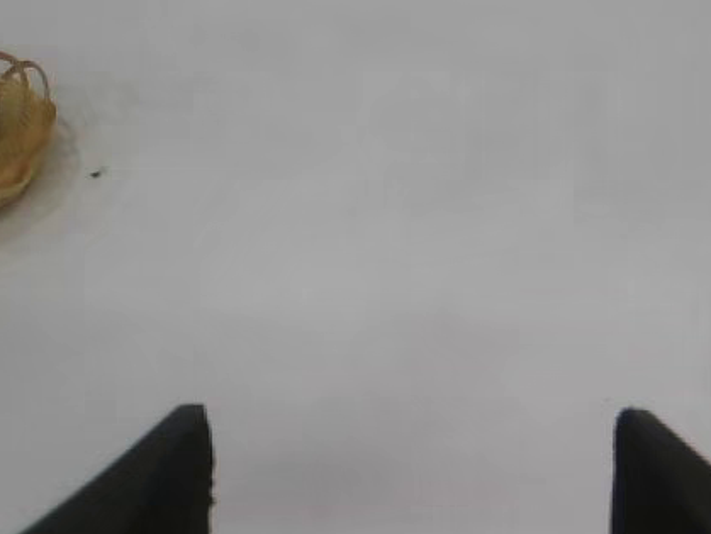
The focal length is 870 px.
farther-by the spot at pixel column 370, row 312 vs the spot at pixel column 601, row 473 ... 5.3 cm.
farther from camera (the spot at pixel column 306, row 148 vs the spot at pixel column 599, row 294) ... The spot at pixel column 306, row 148.
camera-to-spot at pixel column 467, row 465 distance ... 33.8 cm.
depth at the spot at pixel column 660, row 229 ... 40.3 cm.
